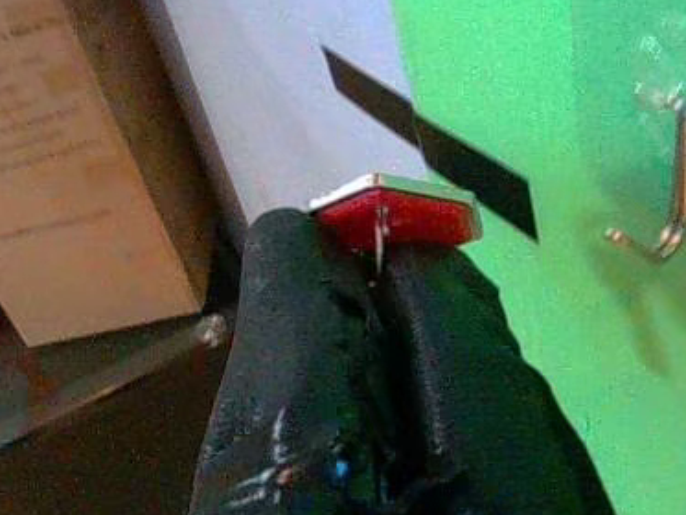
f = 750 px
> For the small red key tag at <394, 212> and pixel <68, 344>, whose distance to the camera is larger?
pixel <68, 344>
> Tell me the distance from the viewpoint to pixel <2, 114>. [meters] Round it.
approx. 0.50 m
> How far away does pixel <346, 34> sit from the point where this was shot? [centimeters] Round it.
approx. 24 cm
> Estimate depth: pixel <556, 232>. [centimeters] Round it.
approx. 17 cm
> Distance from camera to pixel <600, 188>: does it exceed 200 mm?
nope
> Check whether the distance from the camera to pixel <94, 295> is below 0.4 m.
nope
